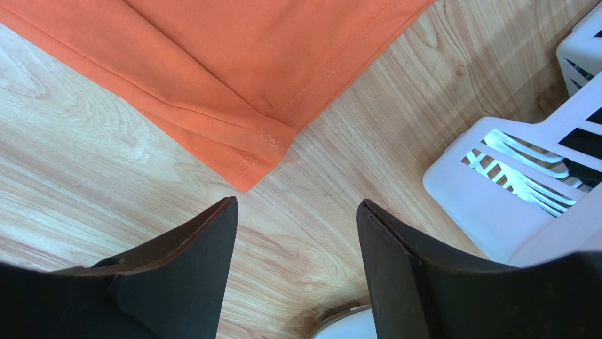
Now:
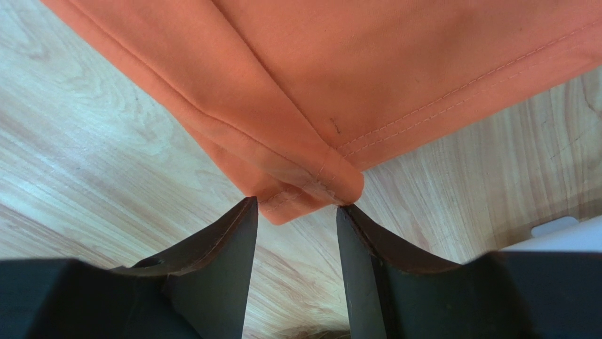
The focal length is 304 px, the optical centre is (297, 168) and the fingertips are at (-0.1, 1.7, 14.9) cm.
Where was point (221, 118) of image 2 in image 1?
[183, 106]
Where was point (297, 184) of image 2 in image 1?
[252, 150]
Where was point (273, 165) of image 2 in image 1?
[230, 135]
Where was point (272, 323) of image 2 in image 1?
[276, 314]
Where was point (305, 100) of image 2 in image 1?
[240, 87]
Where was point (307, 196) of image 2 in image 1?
[262, 160]
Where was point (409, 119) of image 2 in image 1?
[314, 82]
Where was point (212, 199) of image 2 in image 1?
[192, 188]
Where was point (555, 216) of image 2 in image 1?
[454, 135]
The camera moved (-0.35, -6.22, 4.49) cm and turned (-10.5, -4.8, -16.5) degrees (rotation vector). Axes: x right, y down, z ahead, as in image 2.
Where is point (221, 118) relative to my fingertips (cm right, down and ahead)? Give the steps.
In image 1: (183, 106)
Lens distortion: small
With the camera's turn undone = (183, 106) rotated by (10.5, 4.8, 16.5) degrees = (236, 20)
Parallax in y = 20 - 118 = -98 px
Pixels from centre = 20 - 168 = -148 px
Depth = (focal length × move down - pixels from centre × move ahead) / parallax = (304 × (-6.22) - (-148) × 4.49) / (-98) = (-1890.88 - (-664.52)) / (-98) = -1226.36 / (-98) = 12.5 cm
Right of the camera = (x - centre x) × depth / focal length = (221 - 297) × 12.5 / 304 = -3.1 cm
Down from the camera = (y - centre y) × depth / focal length = (118 - 168) × 12.5 / 304 = -2.1 cm
Offset = (right, down, depth) - fingertips = (-3.1, -2.1, 12.5) - (-0.1, 1.7, 14.9) = (-3.0, -3.8, -2.4) cm
Between the fingers? no
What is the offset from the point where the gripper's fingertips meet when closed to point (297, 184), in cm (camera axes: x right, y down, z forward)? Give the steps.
In image 1: (252, 150)
Lens distortion: small
With the camera's turn undone = (252, 150) rotated by (10.5, 4.8, 16.5) degrees = (292, 85)
Parallax in y = 85 - 184 = -99 px
Pixels from centre = 85 - 168 = -83 px
Depth = (focal length × move down - pixels from centre × move ahead) / parallax = (304 × (-6.22) - (-83) × 4.49) / (-99) = (-1890.88 - (-372.67)) / (-99) = -1518.21 / (-99) = 15.3 cm
Right of the camera = (x - centre x) × depth / focal length = (297 - 297) × 15.3 / 304 = 0.0 cm
Down from the camera = (y - centre y) × depth / focal length = (184 - 168) × 15.3 / 304 = 0.8 cm
Offset = (right, down, depth) - fingertips = (0.0, 0.8, 15.3) - (-0.1, 1.7, 14.9) = (0.1, -0.9, 0.4) cm
Between the fingers? maybe
